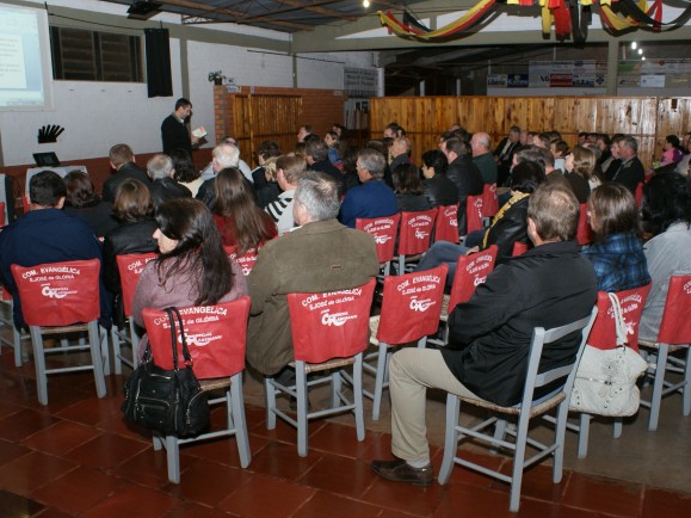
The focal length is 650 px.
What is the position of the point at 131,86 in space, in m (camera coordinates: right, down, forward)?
(-3.27, -2.64, 9.96)

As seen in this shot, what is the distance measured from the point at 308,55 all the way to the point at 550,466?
1257 centimetres

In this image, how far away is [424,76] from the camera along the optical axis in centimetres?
2080

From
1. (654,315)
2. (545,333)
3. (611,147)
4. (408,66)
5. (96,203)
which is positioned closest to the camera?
(545,333)

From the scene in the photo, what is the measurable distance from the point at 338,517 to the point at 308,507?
0.14 meters

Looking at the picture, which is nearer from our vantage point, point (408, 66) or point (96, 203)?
point (96, 203)

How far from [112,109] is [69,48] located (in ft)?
3.49

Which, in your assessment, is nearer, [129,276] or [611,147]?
[129,276]

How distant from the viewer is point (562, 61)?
19.5 metres

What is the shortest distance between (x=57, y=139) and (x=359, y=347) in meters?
7.37

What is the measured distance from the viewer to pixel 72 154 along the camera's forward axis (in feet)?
29.7

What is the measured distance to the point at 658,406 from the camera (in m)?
3.31

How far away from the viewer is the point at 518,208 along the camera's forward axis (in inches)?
161

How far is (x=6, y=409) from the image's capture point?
352 centimetres

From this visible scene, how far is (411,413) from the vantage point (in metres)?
2.76

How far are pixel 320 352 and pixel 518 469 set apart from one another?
0.96m

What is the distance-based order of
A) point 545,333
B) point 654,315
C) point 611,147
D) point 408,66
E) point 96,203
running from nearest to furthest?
1. point 545,333
2. point 654,315
3. point 96,203
4. point 611,147
5. point 408,66

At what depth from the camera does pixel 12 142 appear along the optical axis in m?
8.32

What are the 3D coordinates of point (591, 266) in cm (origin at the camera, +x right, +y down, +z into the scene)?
(97, 3, 255)

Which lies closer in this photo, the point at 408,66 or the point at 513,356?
the point at 513,356

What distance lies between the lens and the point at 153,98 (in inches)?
410

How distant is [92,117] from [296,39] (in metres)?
5.65

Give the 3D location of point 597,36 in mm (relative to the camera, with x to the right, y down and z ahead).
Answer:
(4607, -4071, 11786)
